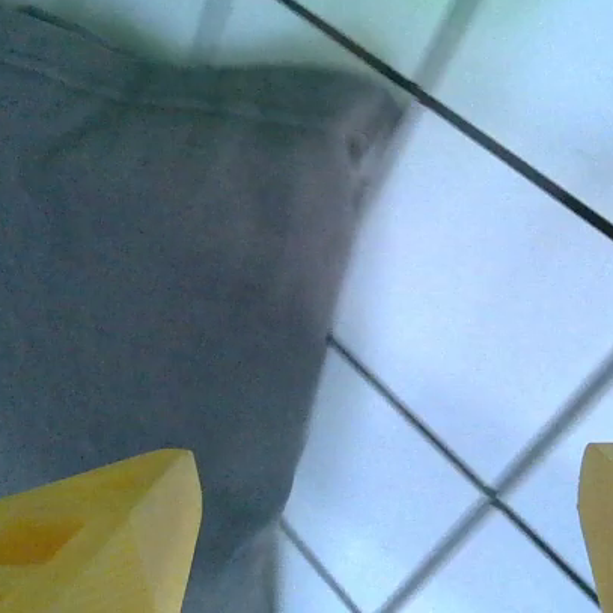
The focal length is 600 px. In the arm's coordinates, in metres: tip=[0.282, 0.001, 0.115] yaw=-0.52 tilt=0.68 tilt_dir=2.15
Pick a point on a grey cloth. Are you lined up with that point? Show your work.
Grey cloth: pixel (122, 228)
Where the gripper would land if lowered straight down: (590, 319)
Offset right in the image ≈ -0.189 m
Offset up in the image ≈ 0.021 m
Image right, in the arm's axes = (cos(yaw), sin(yaw)) = (cos(-0.52), sin(-0.52)) = (0.868, -0.497)
Image up, in the arm's axes = (-sin(yaw), cos(yaw)) = (0.497, 0.868)
Move = offset right · image right + offset up · image up = -0.189 · (0.868, -0.497) + 0.021 · (0.497, 0.868) = (-0.154, 0.112) m
New position = tip + move = (0.282, 0.001) + (-0.154, 0.112) = (0.128, 0.113) m
Length of the move = √((-0.154)² + 0.112²) = 0.190 m
Lined up (within 0.02 m)? 0.190 ≥ 0.02, so no
